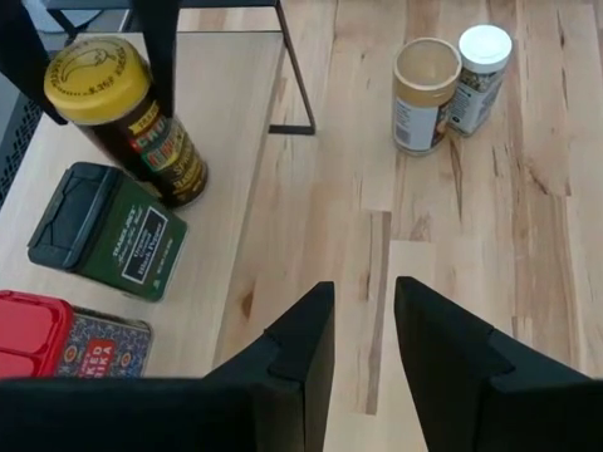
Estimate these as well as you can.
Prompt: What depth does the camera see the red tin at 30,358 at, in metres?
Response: 0.187 m

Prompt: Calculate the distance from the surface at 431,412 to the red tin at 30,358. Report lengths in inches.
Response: 7.2 in

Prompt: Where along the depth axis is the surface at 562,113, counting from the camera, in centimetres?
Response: 42.5 cm

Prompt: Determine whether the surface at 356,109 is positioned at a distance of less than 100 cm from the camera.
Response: yes

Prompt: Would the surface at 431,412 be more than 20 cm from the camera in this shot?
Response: no

